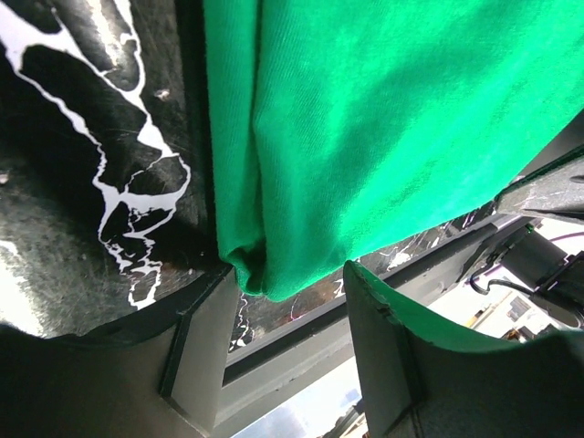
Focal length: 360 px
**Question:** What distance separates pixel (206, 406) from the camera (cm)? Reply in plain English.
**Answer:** The camera is separated from pixel (206, 406) by 10.5 centimeters.

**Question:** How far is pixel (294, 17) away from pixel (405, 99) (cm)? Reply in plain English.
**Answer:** The distance separating pixel (294, 17) and pixel (405, 99) is roughly 4.9 centimeters.

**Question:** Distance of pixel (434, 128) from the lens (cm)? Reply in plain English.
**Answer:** From the lens, pixel (434, 128) is about 12.8 centimeters away.

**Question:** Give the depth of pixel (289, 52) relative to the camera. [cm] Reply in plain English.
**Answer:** The camera's distance to pixel (289, 52) comes out to 8.7 centimeters.

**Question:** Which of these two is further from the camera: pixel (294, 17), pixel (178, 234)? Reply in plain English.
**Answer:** Of pixel (294, 17) and pixel (178, 234), the more remote from the camera is pixel (178, 234).

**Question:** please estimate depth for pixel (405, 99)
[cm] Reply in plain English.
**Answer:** The distance between the lens and pixel (405, 99) is 11.4 centimeters.

